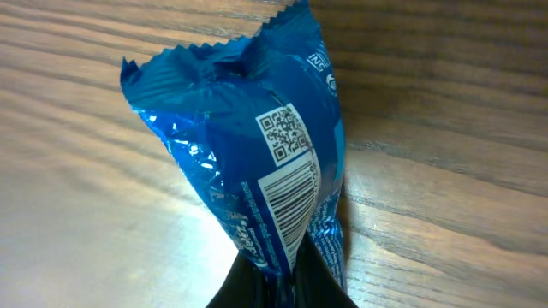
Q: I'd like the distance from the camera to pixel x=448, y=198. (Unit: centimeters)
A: 11.2 cm
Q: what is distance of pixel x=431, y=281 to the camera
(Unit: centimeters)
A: 12.6 cm
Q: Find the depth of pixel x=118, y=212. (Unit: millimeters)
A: 165 mm
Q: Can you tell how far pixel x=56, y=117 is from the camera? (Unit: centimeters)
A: 15.3 cm
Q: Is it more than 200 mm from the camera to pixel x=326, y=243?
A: no
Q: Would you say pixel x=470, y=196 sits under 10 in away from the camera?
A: yes
